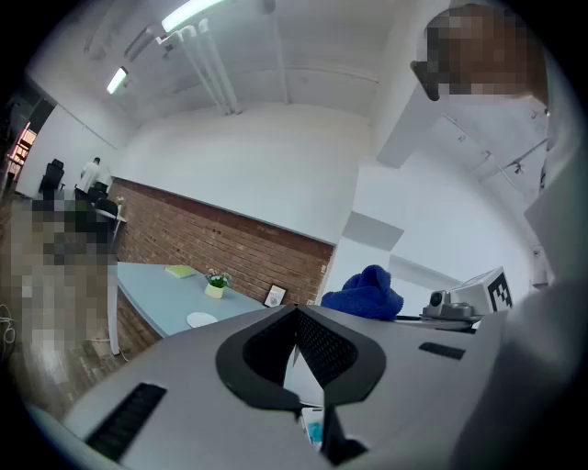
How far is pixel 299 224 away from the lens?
3.606ft

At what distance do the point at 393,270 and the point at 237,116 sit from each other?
2616mm

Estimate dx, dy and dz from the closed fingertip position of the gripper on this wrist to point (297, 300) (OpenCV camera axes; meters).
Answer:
(0.020, 0.490, 0.996)

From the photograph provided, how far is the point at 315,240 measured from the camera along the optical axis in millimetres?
1199

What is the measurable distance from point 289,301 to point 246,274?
0.447 metres

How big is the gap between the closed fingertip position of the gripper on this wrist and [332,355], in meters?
0.050

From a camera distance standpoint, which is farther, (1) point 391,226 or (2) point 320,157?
(2) point 320,157

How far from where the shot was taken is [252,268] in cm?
119.5

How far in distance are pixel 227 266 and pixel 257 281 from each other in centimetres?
33.0

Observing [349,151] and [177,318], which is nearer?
[177,318]

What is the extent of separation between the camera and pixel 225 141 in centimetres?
139.0

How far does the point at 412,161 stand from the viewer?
3.205 feet

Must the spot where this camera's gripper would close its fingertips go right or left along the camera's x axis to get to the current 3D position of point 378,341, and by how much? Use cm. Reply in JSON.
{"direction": "right", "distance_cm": 3.3}

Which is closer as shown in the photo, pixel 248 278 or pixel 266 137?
pixel 248 278

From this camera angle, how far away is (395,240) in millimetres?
862

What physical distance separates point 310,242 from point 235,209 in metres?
0.724

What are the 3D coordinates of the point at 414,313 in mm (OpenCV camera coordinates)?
(1117, 716, 941)

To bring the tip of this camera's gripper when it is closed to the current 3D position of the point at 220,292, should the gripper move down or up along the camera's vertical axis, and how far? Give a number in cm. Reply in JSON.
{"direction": "down", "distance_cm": 34.4}

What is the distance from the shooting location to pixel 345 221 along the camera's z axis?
97.8 cm

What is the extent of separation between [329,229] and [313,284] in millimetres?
477

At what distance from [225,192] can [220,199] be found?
0.088 m

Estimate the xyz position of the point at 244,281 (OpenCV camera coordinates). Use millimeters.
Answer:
(-440, 406, 1175)

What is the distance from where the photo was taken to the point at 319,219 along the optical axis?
1092 mm

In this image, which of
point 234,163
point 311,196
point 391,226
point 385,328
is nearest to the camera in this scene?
point 385,328

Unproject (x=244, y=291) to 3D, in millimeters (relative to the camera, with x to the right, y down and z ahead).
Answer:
(-439, 495, 1156)

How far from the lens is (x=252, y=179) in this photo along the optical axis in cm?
122.7

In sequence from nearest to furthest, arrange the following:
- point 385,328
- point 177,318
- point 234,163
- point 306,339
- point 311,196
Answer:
point 385,328, point 306,339, point 177,318, point 311,196, point 234,163
